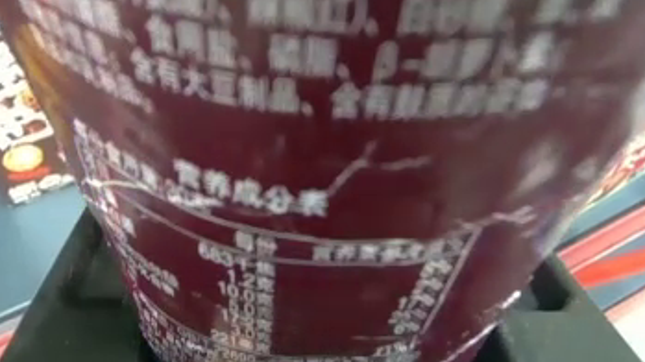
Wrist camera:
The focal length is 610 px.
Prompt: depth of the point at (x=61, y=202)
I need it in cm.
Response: Approx. 35.2 centimeters

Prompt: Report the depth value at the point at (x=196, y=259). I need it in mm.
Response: Approx. 56 millimeters

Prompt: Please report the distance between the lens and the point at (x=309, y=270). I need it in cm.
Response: Approx. 5.4 centimeters

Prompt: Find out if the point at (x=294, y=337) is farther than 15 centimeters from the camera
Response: No

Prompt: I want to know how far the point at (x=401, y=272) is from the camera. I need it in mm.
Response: Approx. 56 millimeters

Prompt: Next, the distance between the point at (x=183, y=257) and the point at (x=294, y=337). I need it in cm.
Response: Approx. 1.6 centimeters

